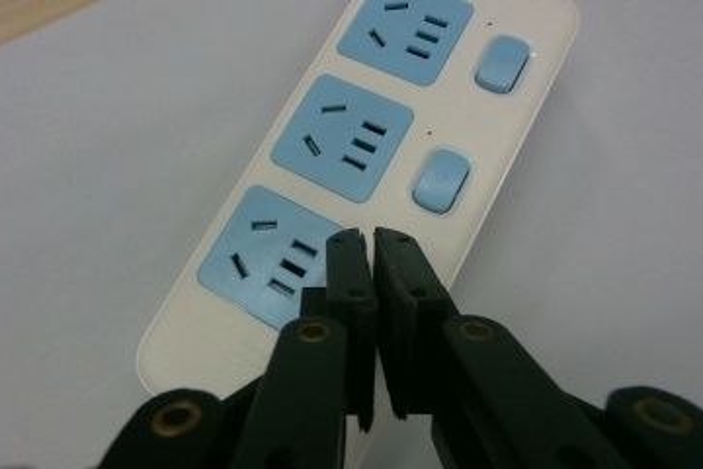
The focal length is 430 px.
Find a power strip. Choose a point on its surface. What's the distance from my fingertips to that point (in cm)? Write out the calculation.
Where the fingertips would meet: pixel (370, 263), depth ≈ 11.4 cm
Power strip: pixel (389, 147), depth ≈ 12.5 cm
Forward = object depth - fingertip depth = 12.5 - 11.4 = 1.1 cm
Right of the fingertips ≈ 0.7 cm
Down from the fingertips ≈ -3.3 cm
Distance = √(forward² + right² + down²) = √(1.1² + 0.7² + (-3.3)²) = 3.5 cm
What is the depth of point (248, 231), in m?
0.125
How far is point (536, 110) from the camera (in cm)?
12.3
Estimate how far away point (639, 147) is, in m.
0.146
